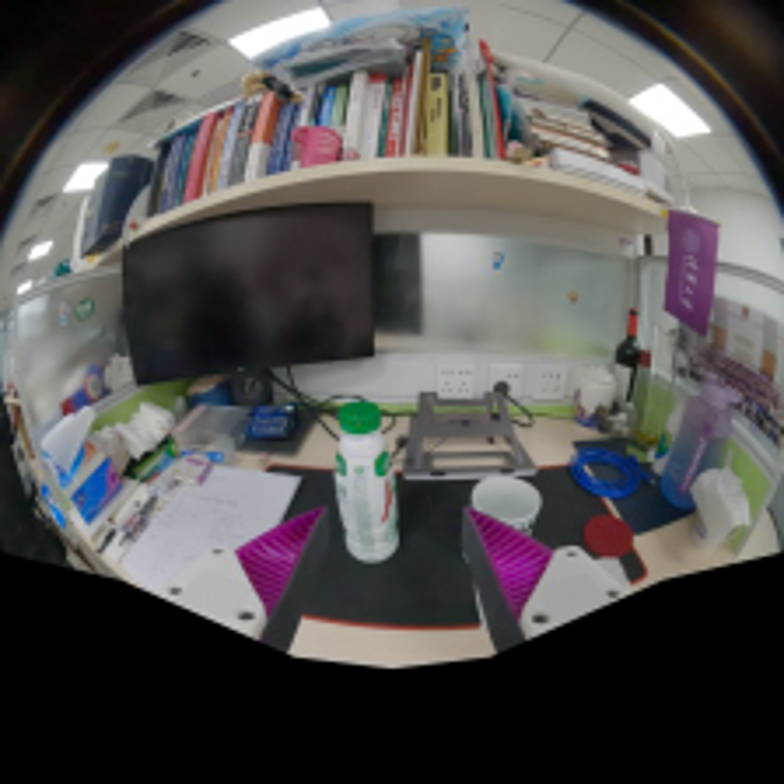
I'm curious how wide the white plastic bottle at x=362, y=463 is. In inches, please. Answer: 2.3
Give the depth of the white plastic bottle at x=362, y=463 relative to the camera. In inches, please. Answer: 10.7
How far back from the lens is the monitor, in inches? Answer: 21.0
